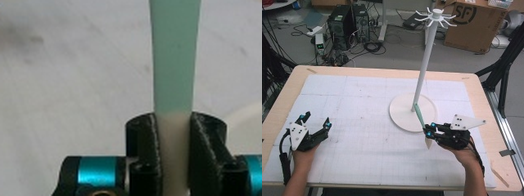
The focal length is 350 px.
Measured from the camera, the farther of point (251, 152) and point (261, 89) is point (261, 89).
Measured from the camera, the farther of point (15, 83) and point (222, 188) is point (15, 83).
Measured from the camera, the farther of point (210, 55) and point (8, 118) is point (210, 55).
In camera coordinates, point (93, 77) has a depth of 372 mm.
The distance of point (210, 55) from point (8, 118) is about 230 mm.
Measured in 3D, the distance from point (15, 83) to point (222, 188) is 326 mm.
